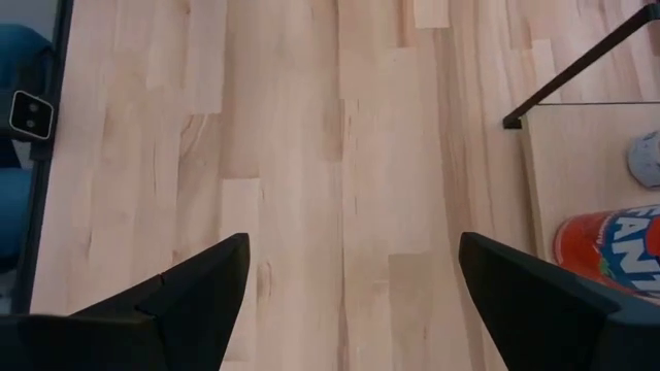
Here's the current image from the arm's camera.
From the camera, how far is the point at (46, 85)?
Estimated at 393 millimeters.
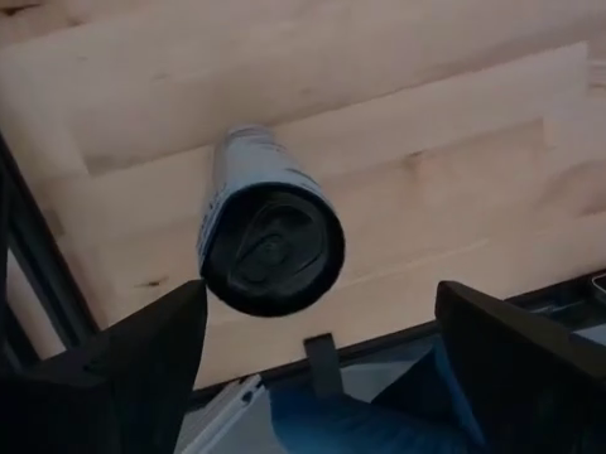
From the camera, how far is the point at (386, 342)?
Estimated at 364 millimeters.
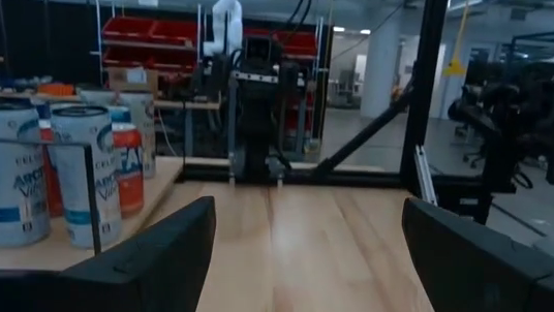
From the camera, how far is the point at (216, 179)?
Estimated at 766 millimeters.
